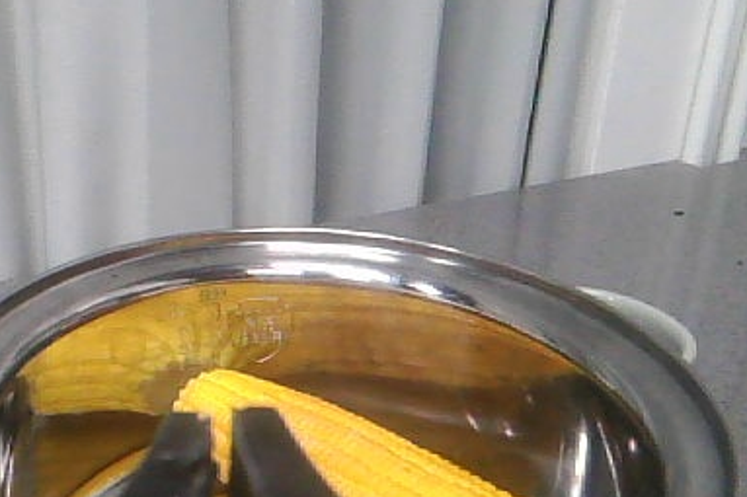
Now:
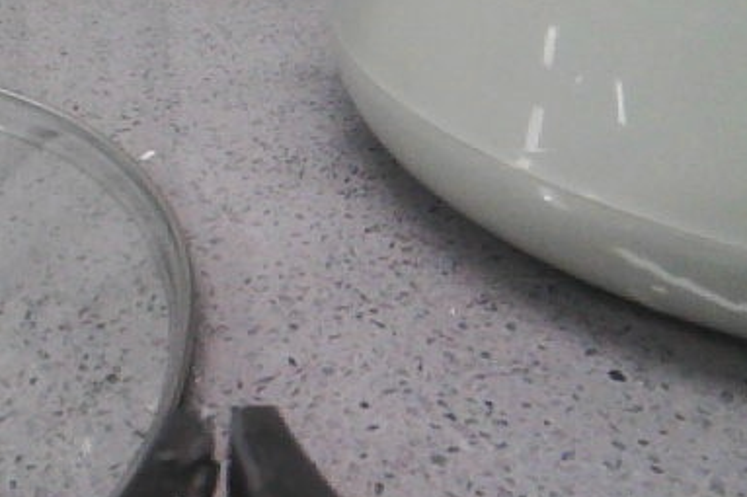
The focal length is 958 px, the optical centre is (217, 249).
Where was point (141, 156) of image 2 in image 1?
out of view
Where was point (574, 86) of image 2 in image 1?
out of view
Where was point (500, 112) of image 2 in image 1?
out of view
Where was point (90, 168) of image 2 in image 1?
out of view
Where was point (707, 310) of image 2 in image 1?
out of view
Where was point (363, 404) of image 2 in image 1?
out of view
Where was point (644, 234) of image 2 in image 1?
out of view
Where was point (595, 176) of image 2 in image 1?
out of view
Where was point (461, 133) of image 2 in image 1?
out of view
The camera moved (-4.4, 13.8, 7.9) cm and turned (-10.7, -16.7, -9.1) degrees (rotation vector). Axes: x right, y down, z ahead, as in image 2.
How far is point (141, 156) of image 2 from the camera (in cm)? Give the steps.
In image 1: out of view, so can't triangulate
Depth ~ 27.8 cm
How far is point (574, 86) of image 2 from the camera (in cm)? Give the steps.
In image 1: out of view, so can't triangulate
Depth ~ 17.7 cm
